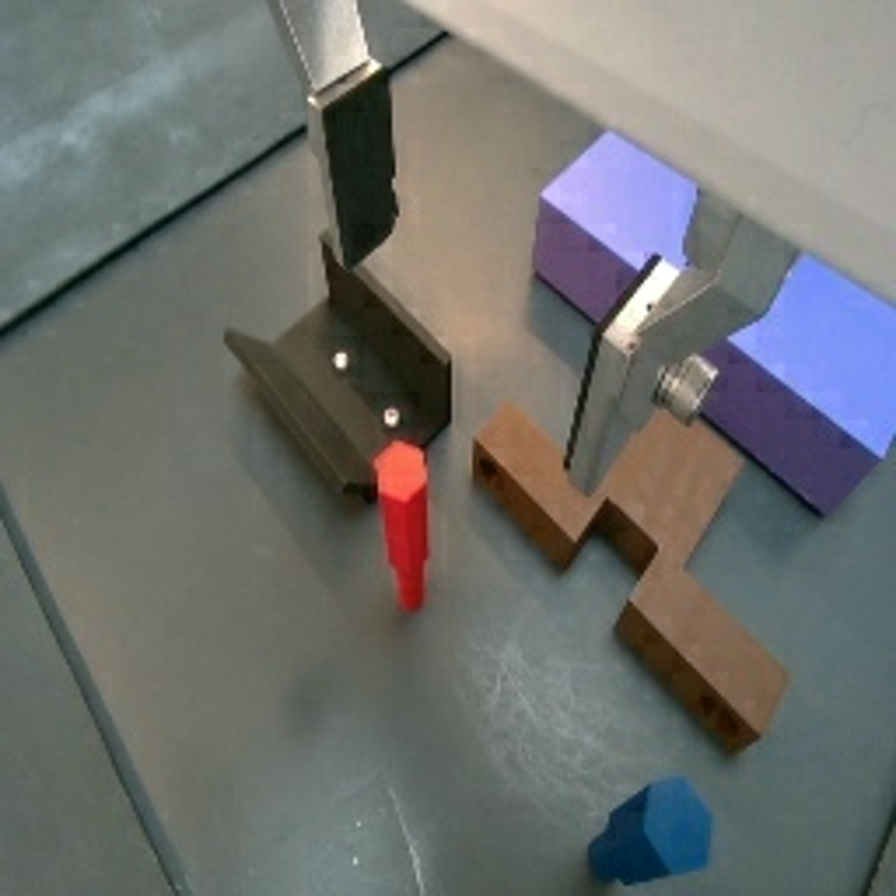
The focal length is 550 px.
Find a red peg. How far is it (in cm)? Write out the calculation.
Position in the image: (407, 526)
Endpoints: (385, 528), (427, 524)
Apparent size = sqrt((427 - 385)**2 + (528 - 524)**2) = 42 px
True size ~ 1.8 cm
Distance from the camera = focal length * true size / apparent size = 550 * 1.8 / 42 = 23.6 cm
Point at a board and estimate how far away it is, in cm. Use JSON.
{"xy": [624, 218], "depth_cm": 36.3}
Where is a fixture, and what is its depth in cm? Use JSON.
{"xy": [344, 386], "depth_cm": 36.2}
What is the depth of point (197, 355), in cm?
38.4
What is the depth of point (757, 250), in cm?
8.6
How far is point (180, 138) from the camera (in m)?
0.439
